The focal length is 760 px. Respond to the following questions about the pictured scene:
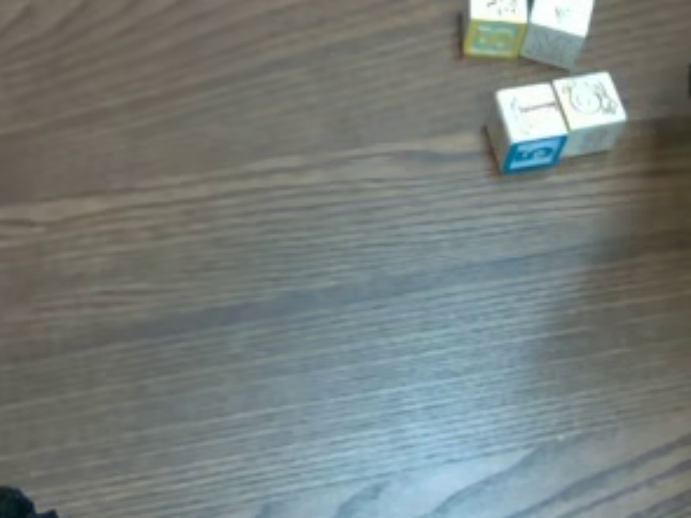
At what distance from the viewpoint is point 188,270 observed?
0.362m

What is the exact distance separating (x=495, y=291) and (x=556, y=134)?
0.081 m

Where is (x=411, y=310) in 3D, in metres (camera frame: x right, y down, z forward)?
(0.031, 0.024, 0.355)

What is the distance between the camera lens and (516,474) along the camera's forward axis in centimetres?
32.5

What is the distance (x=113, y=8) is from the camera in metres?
0.423

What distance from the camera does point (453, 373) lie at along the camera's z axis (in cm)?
34.3

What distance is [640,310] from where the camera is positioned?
1.164ft

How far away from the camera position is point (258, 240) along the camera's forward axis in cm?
36.9

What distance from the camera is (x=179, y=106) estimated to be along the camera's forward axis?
15.69 inches

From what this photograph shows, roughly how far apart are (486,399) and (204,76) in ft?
0.721

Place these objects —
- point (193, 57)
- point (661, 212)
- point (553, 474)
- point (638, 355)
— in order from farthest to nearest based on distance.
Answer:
point (193, 57)
point (661, 212)
point (638, 355)
point (553, 474)

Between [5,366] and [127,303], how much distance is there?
5.7 centimetres

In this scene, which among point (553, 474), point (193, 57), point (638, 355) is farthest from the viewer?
point (193, 57)

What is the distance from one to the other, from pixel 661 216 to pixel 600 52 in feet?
0.339

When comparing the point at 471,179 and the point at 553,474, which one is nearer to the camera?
the point at 553,474

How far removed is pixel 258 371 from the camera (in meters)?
0.343

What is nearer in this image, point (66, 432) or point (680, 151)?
point (66, 432)

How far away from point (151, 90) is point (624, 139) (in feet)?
0.815

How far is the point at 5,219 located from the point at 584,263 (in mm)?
278

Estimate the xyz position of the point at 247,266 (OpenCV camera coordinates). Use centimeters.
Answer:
(-4.5, 0.3, 36.4)

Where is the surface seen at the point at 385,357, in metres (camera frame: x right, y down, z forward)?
(0.019, 0.045, 0.346)

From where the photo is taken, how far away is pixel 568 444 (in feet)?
1.083
